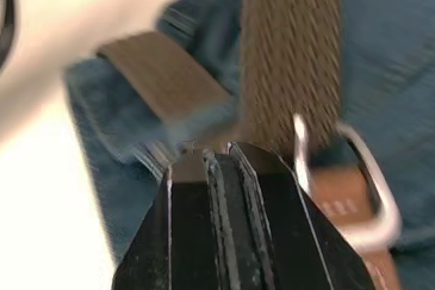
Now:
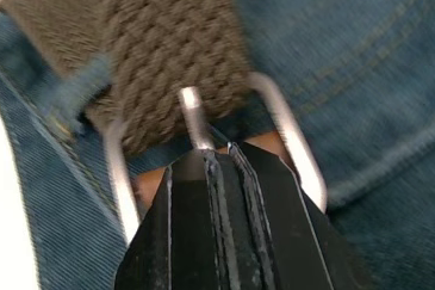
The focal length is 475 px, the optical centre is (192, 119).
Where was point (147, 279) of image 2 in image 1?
on the gripper
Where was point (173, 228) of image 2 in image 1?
on the gripper
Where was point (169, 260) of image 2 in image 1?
on the gripper
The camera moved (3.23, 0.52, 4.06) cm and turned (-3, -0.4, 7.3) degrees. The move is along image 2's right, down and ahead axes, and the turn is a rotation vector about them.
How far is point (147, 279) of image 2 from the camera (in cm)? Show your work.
In image 1: it moves with the camera, so can't triangulate
Depth ≈ 6.2 cm
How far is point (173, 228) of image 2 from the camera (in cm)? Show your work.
In image 1: it moves with the camera, so can't triangulate
Depth ≈ 6.6 cm
